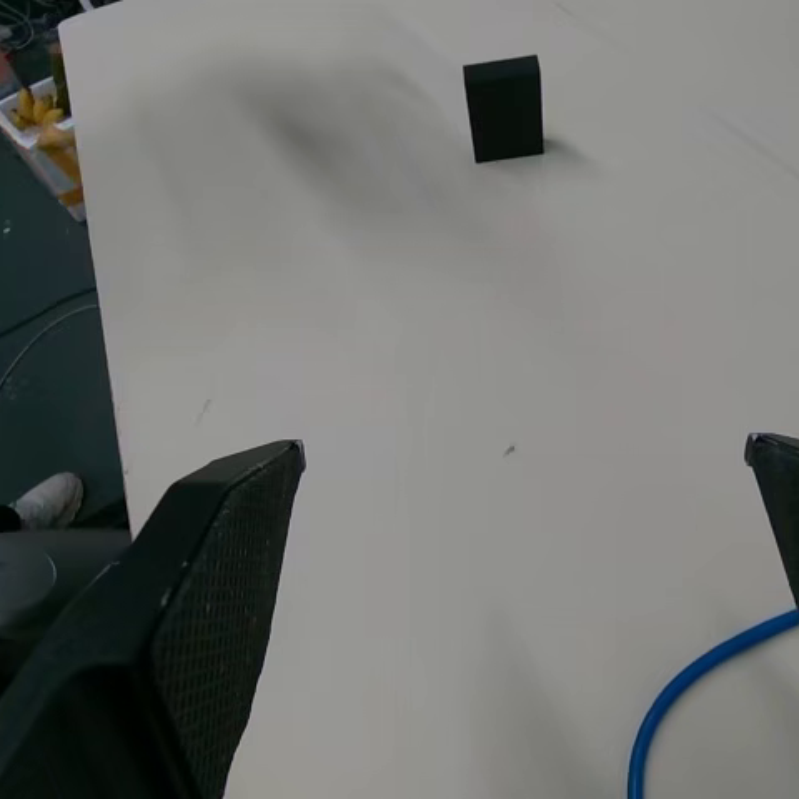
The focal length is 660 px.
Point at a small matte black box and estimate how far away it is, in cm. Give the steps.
Position in the image: (505, 95)
Edges: (499, 60), (513, 157)
Apparent span = √((513 − 499)² + (157 − 60)²) = 98 px
Physical span ≈ 5.4 cm
Distance = focal length × physical span / apparent span = 660 × 5.4 / 98 = 36.4 cm
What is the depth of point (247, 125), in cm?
46.4
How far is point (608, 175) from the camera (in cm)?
38.0
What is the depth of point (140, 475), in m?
0.324
